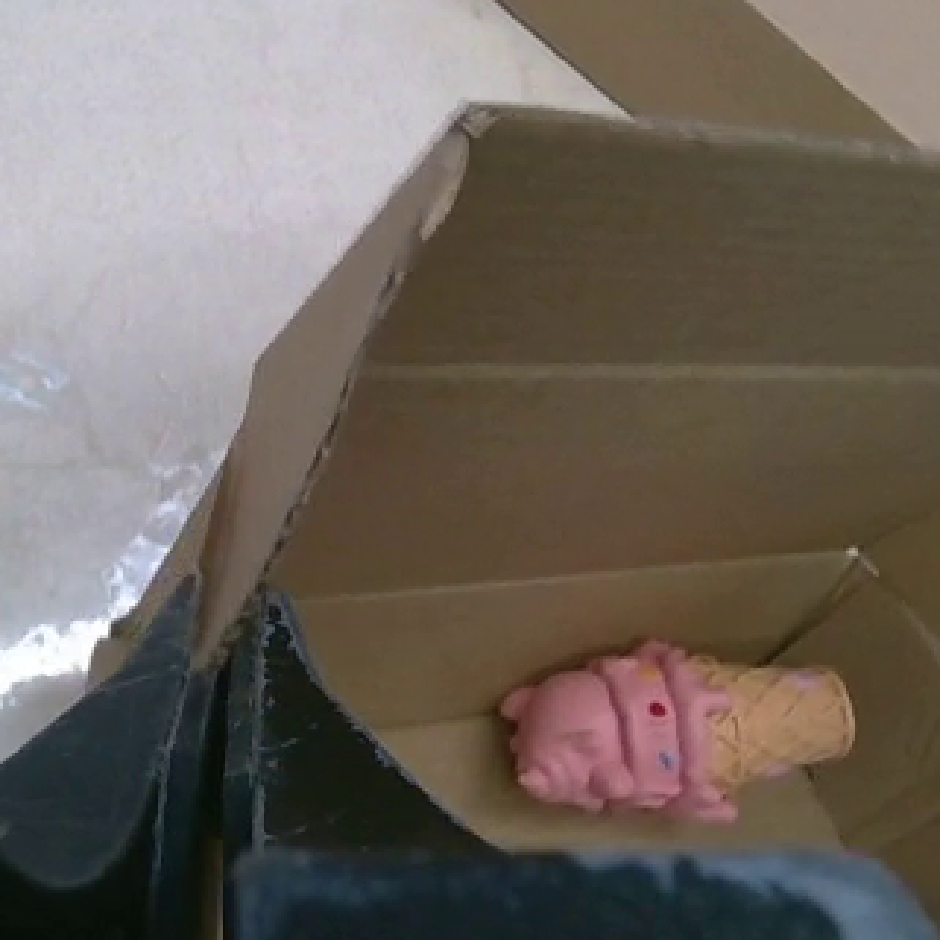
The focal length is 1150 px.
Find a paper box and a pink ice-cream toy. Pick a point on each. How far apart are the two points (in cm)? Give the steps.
Paper box: at (862, 411), depth: about 16.3 cm
Pink ice-cream toy: at (654, 727), depth: about 23.5 cm
Gap in the image plane: about 6.5 cm
Depth gap = 23.5 - 16.3 = 7.2 cm
Total distance = sqrt(gap in the image plane^2 + depth gap^2) = sqrt(6.5^2 + 7.2^2) = 9.7 cm
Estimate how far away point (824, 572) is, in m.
0.247
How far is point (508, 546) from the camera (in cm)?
19.5
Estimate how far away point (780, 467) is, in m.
0.183
